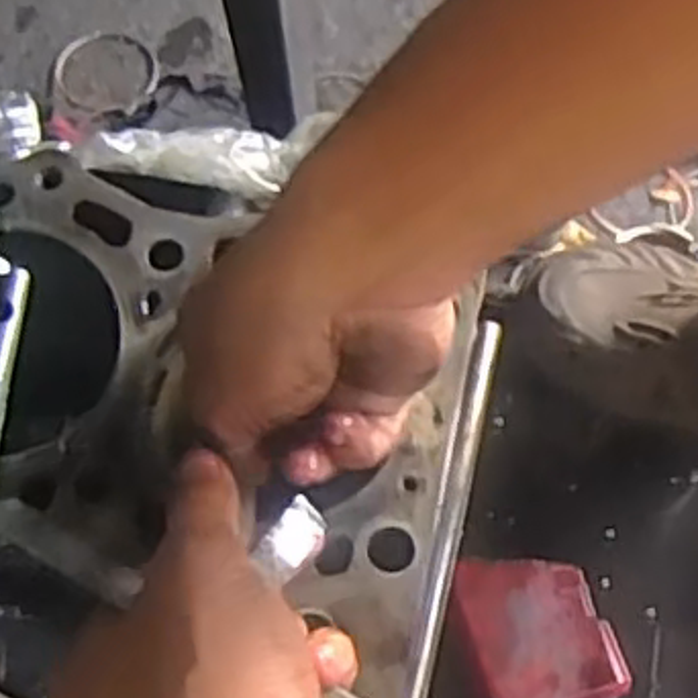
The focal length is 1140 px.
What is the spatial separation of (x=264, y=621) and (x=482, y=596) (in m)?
0.593

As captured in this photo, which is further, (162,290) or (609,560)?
(609,560)

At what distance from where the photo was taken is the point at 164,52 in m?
1.141

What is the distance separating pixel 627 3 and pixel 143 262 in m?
0.223

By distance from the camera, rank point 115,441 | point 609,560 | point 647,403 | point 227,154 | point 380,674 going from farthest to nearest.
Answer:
point 609,560
point 647,403
point 227,154
point 115,441
point 380,674

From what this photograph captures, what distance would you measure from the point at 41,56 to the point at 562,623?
734mm

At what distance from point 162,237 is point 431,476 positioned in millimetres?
137

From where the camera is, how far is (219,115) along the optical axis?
3.634 ft

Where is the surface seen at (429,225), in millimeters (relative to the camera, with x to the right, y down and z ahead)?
(22, -33, 318)

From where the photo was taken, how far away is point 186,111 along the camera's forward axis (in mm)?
1098

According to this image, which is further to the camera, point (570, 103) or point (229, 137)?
point (229, 137)

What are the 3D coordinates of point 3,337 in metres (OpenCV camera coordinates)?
(-0.120, -0.004, 0.394)

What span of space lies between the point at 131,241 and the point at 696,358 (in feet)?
1.465

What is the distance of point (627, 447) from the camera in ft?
3.111

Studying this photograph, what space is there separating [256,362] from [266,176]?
0.431 feet

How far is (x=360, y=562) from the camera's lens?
0.383 metres

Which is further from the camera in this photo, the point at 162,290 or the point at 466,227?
the point at 162,290

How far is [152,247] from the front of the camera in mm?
434

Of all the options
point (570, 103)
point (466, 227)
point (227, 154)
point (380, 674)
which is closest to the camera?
point (570, 103)

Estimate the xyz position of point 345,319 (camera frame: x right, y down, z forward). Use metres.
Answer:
(-0.001, -0.008, 0.342)

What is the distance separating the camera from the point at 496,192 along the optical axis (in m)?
0.303

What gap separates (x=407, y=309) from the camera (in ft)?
1.132

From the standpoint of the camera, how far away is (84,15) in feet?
3.804
